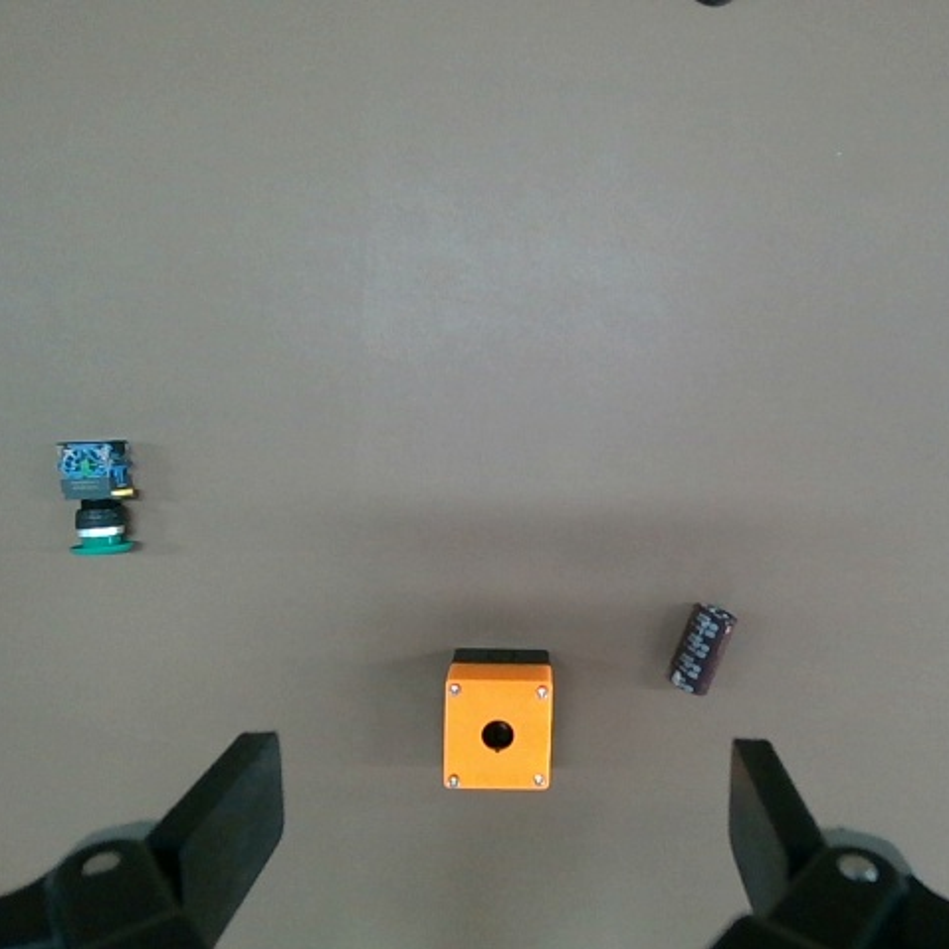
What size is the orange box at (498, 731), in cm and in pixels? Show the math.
True span: about 9.4 cm
Opposite edges: (498, 650), (498, 789)
Apparent span = 789 - 650 = 139 px
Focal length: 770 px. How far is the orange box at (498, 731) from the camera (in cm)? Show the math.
Distance = focal length * true span / apparent span = 770 * 9.4 / 139 = 52.1 cm
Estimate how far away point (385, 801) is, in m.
0.585
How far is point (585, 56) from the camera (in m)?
0.520
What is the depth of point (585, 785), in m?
0.591
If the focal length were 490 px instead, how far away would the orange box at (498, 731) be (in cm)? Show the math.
Distance = focal length * true span / apparent span = 490 * 9.4 / 139 = 33.1 cm
